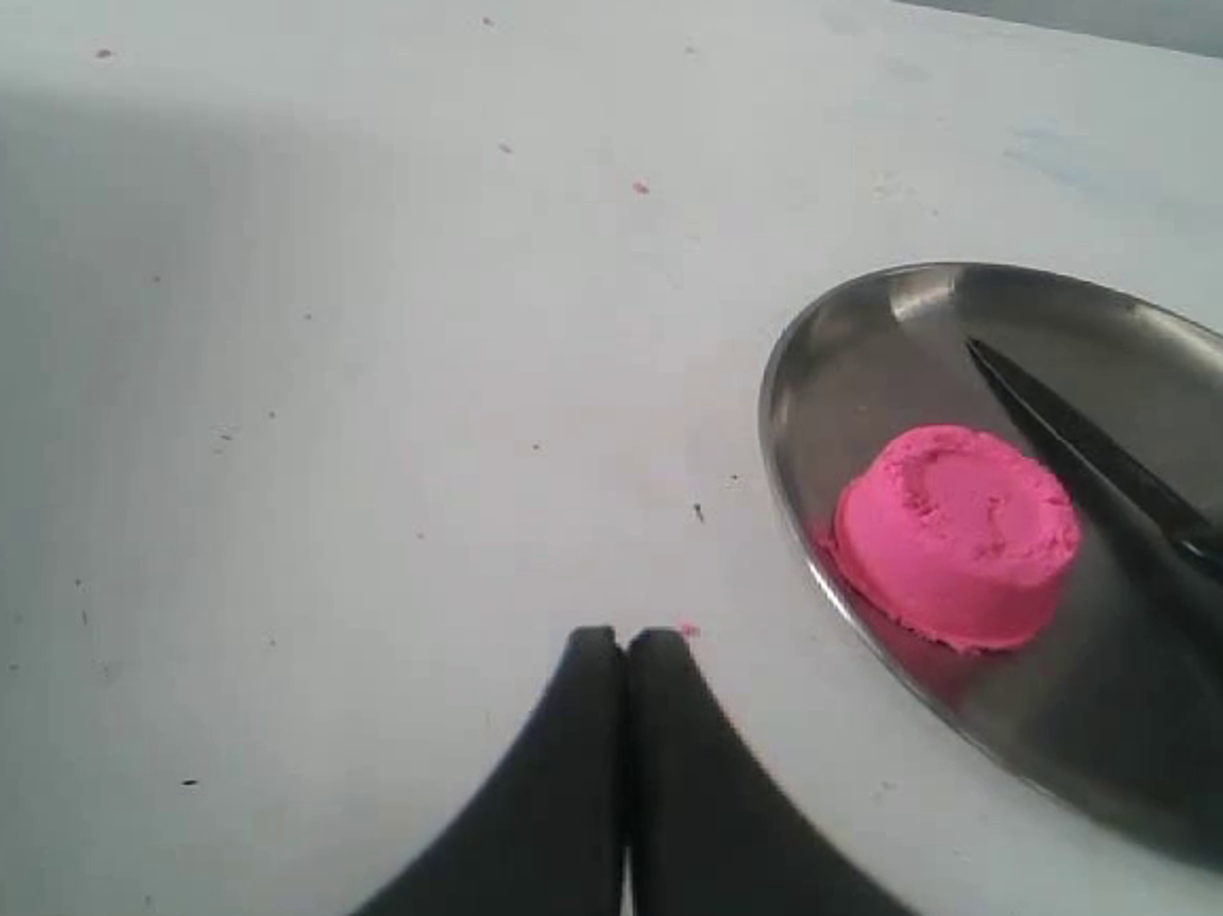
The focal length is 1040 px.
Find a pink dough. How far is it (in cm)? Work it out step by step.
Location: (955, 534)
Edges: (872, 462), (1053, 618)
Apparent size = √((1053 − 872)² + (618 − 462)²) = 239 px
Real size ≈ 7.0 cm
Distance from the camera = focal length × real size ÷ apparent size = 1040 × 7.0 ÷ 239 = 30.5 cm
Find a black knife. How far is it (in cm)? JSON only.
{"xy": [1092, 443], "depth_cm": 39.4}
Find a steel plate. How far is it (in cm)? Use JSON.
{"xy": [828, 347], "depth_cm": 39.7}
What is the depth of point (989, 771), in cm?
28.0
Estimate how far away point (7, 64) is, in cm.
43.7
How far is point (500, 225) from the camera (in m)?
0.423
